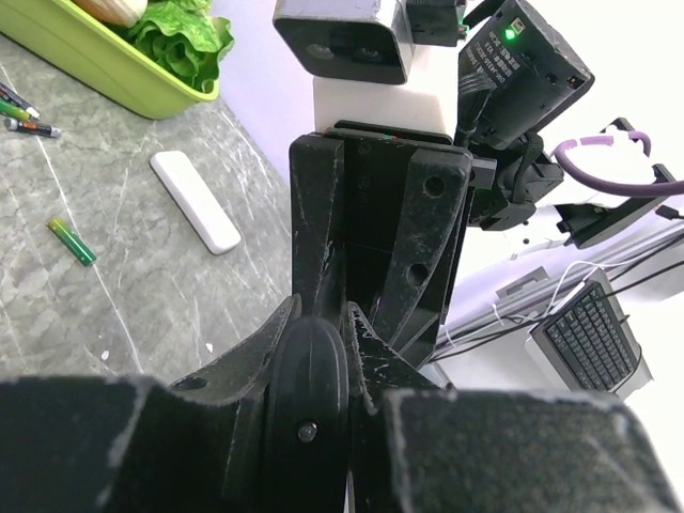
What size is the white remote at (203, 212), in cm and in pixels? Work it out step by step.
True span ≈ 13.6 cm
Opposite edges: (163, 151), (229, 250)
Span in the image = √((229 − 163)² + (250 − 151)²) = 119 px
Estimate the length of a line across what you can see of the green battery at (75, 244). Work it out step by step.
True span ≈ 4.4 cm
Opposite edges: (52, 220), (91, 262)
Span in the image = √((91 − 52)² + (262 − 220)²) = 57 px
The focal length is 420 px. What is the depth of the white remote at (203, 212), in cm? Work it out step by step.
Depth = focal length × true span ÷ span in the image = 420 × 13.6 ÷ 119 = 48.0 cm
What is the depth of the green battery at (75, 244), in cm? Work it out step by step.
Depth = focal length × true span ÷ span in the image = 420 × 4.4 ÷ 57 = 32.4 cm
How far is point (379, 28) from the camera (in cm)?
12.0
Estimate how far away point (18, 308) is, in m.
0.281
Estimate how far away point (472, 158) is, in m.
0.164
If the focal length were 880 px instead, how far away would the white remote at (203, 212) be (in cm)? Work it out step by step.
Depth = focal length × true span ÷ span in the image = 880 × 13.6 ÷ 119 = 100.6 cm
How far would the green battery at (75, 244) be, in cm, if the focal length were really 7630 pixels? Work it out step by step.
Depth = focal length × true span ÷ span in the image = 7630 × 4.4 ÷ 57 = 589.0 cm
